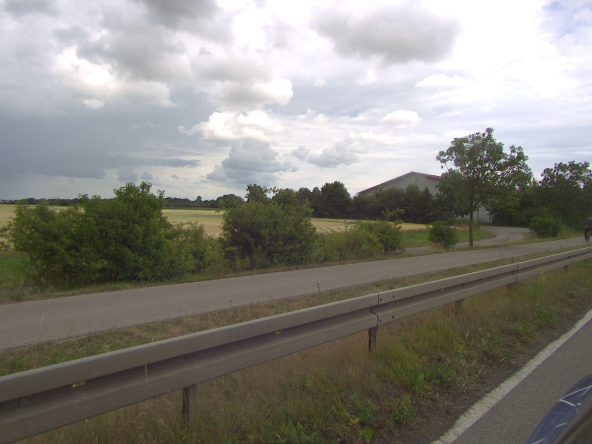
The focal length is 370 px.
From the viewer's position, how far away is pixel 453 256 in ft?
49.7

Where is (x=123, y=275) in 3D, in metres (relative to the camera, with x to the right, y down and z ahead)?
(-3.94, 1.18, 8.19)

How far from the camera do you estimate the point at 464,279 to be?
940 centimetres

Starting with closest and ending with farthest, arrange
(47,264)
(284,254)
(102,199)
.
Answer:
(47,264) → (102,199) → (284,254)

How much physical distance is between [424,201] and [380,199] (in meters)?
8.03

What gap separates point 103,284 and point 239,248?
466 cm

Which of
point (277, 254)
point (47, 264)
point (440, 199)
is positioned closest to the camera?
point (47, 264)

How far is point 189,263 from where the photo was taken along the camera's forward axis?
955 centimetres

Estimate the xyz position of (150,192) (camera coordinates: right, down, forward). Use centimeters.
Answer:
(-381, -73, 941)

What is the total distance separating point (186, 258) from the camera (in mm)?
9812

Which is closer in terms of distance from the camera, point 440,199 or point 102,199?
point 102,199

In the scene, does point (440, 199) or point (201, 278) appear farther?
point (440, 199)

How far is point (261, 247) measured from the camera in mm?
10903

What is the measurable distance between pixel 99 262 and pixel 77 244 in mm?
1121

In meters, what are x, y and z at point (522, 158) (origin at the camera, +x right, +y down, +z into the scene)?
(12.50, -3.37, 20.98)

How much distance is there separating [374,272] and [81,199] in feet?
25.1

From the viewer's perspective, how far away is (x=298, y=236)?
11988mm

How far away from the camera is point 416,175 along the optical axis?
254 feet

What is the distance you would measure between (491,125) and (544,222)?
1770cm

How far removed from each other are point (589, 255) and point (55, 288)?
42.8 feet

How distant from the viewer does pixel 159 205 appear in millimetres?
9130

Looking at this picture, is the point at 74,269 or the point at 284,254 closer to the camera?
the point at 74,269

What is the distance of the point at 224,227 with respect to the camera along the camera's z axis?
37.6 feet
